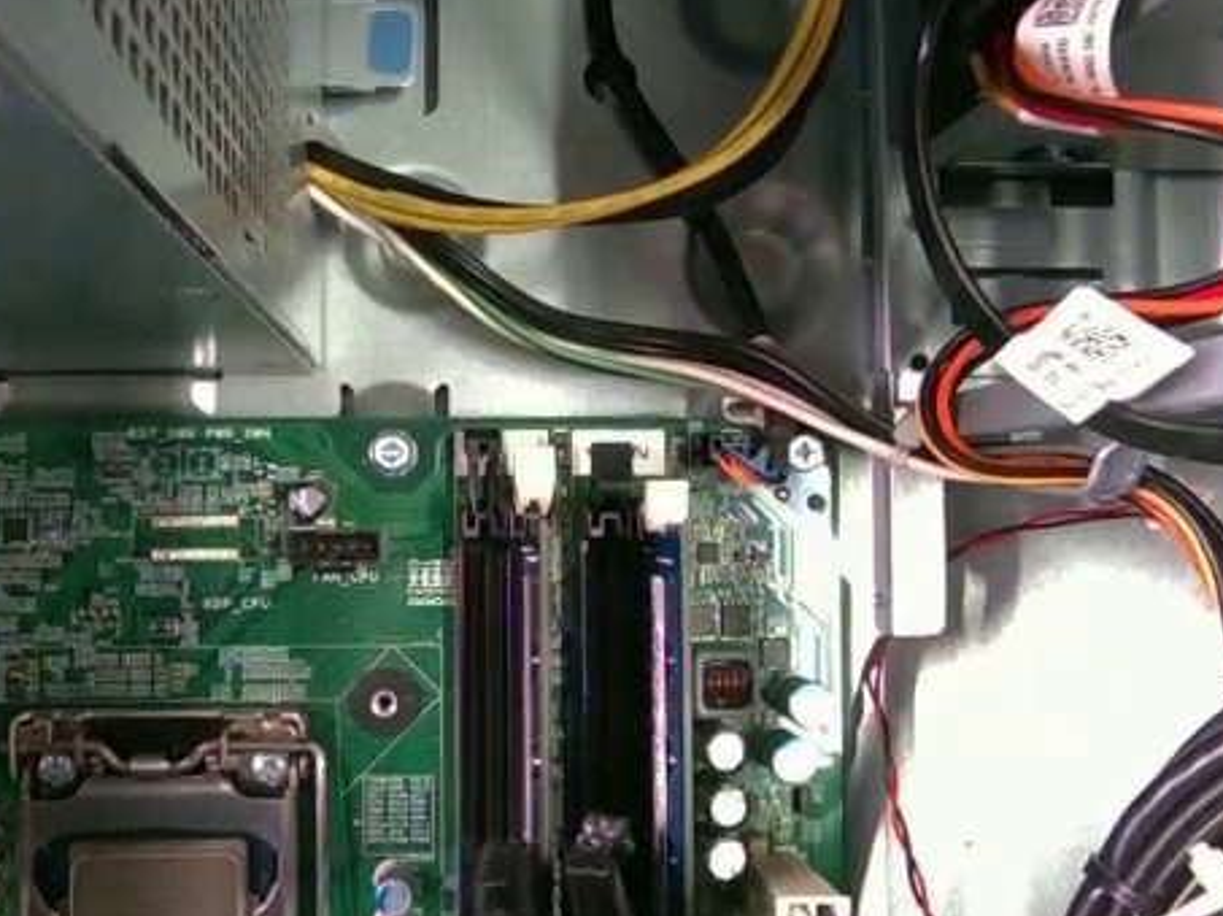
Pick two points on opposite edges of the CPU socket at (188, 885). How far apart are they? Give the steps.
Physical size ≈ 5.1 cm
Opposite edges: (20, 890), (325, 882)
Size in the image = sqrt((325 - 20)^2 + (890 - 882)^2) = 305 px
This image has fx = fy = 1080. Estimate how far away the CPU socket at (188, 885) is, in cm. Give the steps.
Distance from the camera = focal length * physical size / size in the image = 1080 * 5.1 / 305 = 18.1 cm
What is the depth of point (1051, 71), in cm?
14.0
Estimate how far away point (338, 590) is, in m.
0.19
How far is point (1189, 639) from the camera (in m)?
0.21
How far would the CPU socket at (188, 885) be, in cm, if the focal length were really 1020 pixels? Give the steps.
Distance from the camera = focal length * physical size / size in the image = 1020 * 5.1 / 305 = 17.1 cm
